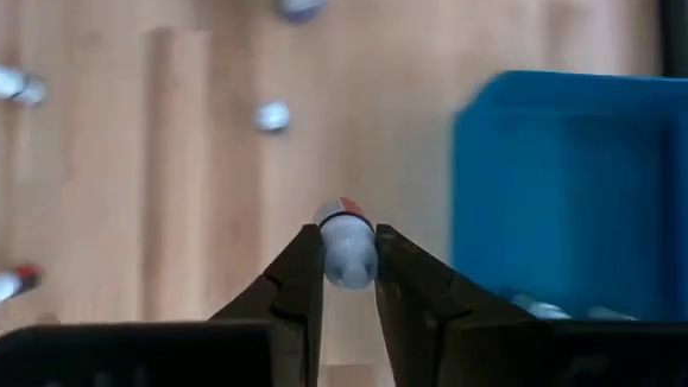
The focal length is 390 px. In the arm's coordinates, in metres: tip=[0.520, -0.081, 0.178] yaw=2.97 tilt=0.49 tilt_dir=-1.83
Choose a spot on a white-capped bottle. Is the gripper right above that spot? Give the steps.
White-capped bottle: at (351, 260)
Spot straight below the gripper: (349, 239)
Gap right in the image ~ -0.002 m
Gap up in the image ~ -0.004 m
Image right, in the arm's axes = (cos(yaw), sin(yaw)) = (cos(2.97), sin(2.97)) = (-0.985, 0.171)
Image up, in the arm's axes = (-sin(yaw), cos(yaw)) = (-0.171, -0.985)
Move = gap right * image right + gap up * image up = -0.002 * (-0.985, 0.171) + (-0.004) * (-0.171, -0.985) = (0.003, 0.004) m
New position = tip + move = (0.520, -0.081) + (0.003, 0.004) = (0.523, -0.077) m
Length of the move = sqrt(0.003**2 + 0.004**2) = 0.005 m
Lined up (within 0.02 m)? 0.005 < 0.02, so yes
